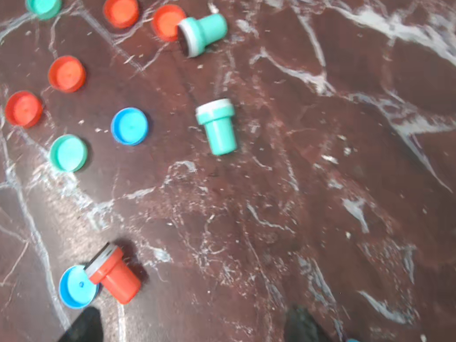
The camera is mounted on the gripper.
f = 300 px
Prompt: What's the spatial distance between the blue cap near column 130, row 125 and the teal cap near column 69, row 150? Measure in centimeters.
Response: Somewhere around 5.1 cm.

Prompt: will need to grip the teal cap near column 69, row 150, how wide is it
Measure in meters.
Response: Approximately 0.027 m.

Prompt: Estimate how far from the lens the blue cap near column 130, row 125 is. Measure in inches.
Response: 9.1 in or so.

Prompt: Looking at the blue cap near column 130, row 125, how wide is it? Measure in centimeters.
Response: Probably around 2.9 cm.

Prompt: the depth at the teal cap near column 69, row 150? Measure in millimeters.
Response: It's 231 mm away.

